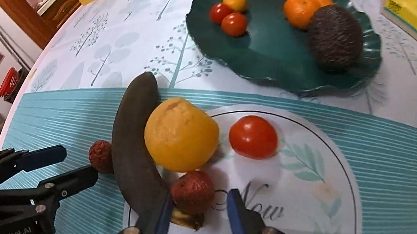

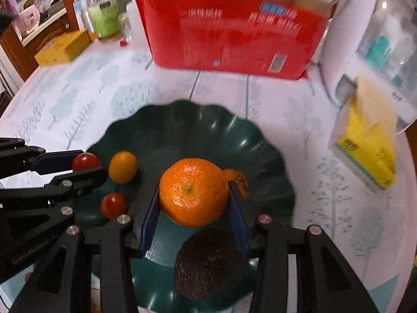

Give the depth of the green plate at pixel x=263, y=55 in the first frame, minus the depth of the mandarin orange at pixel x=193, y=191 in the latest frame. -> 86 millimetres.
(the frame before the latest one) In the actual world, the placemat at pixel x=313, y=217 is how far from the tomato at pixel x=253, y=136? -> ~79 millimetres.
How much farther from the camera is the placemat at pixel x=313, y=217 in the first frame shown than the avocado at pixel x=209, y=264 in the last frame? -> 24 millimetres.
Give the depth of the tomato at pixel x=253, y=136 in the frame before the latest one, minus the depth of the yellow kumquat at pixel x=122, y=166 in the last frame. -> -38 millimetres.
